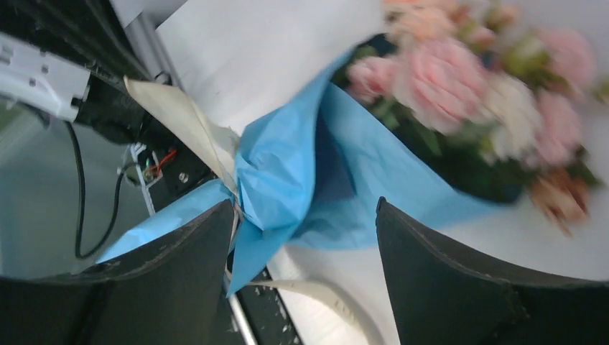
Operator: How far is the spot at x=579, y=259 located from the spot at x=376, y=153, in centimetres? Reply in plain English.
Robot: Just about 20.0 centimeters.
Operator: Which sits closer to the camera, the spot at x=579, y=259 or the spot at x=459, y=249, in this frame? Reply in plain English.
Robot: It looks like the spot at x=459, y=249 is nearer.
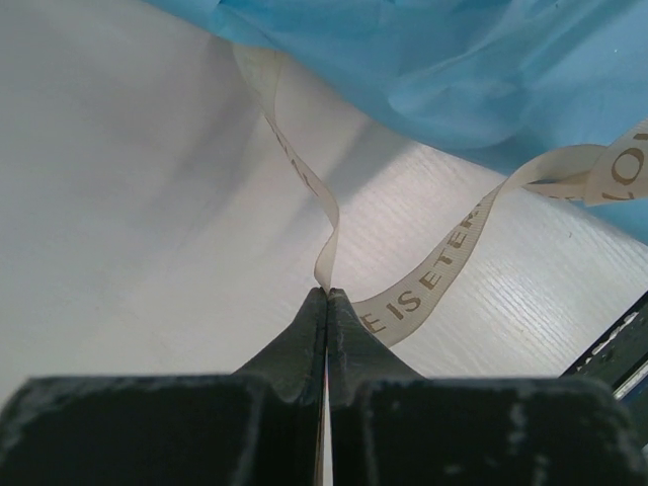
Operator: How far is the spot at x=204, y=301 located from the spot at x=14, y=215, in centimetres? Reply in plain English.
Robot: Just about 8.7 centimeters.
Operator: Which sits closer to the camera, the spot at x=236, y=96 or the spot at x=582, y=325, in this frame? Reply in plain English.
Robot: It looks like the spot at x=236, y=96 is nearer.
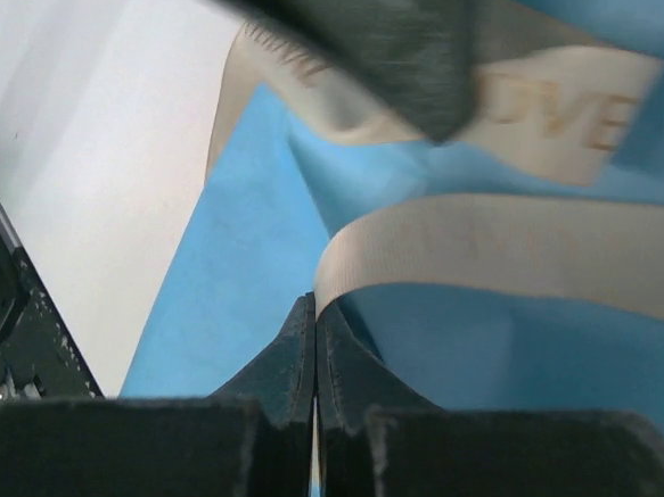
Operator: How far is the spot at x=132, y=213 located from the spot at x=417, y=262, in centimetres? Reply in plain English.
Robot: Just about 20.8 centimeters.
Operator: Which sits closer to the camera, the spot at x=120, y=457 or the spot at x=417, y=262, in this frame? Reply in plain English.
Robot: It looks like the spot at x=120, y=457 is nearer.
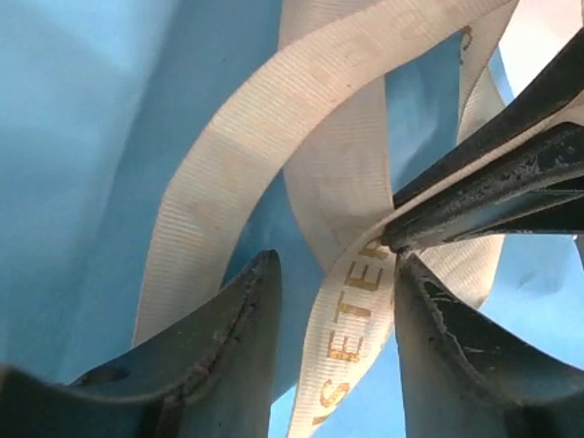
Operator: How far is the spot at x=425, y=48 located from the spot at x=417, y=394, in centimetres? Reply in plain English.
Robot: Just about 7.0 centimeters.
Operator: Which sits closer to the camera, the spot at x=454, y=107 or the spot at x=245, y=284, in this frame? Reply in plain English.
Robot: It looks like the spot at x=245, y=284 is nearer.
